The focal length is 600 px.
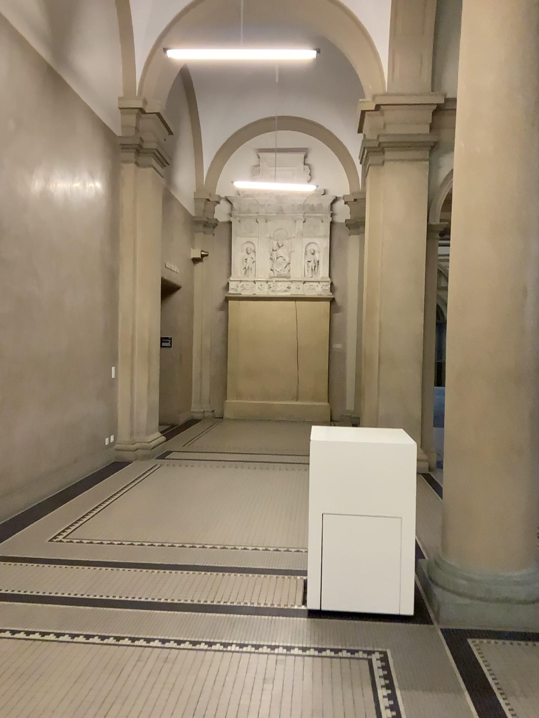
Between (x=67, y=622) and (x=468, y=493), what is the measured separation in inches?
92.4

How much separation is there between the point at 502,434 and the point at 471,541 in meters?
0.66

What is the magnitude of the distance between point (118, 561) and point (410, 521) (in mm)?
2049

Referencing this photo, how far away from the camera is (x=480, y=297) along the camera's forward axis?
341cm

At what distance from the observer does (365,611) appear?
337cm

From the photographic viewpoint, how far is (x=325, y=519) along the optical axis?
11.2 ft

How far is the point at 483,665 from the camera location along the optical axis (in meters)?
2.87

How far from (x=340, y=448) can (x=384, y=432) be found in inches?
13.1

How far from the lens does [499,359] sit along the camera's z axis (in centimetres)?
336

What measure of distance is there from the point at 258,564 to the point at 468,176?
9.37ft

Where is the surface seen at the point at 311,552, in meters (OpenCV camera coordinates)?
(0.23, 1.12, 3.41)

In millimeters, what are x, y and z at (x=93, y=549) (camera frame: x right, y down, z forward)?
(-1288, 1397, 4324)

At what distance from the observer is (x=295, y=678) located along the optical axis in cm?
273

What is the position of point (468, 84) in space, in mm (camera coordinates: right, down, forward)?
(1149, -1583, 3465)

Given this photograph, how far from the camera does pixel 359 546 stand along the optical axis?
339 centimetres

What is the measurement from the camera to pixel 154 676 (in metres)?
2.73

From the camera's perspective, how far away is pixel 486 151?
11.1 ft
